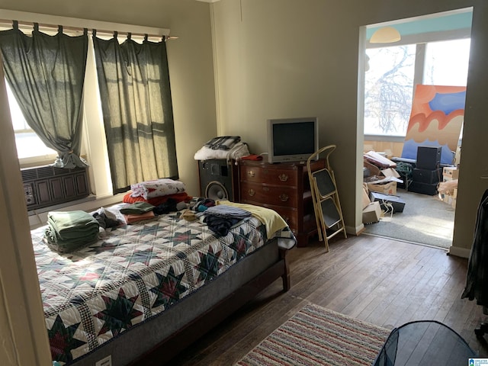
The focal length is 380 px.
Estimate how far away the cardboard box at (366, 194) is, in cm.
455.1
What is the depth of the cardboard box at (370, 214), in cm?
439.1
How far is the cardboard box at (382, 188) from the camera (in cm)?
521.1
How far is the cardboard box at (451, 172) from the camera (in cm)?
519.5
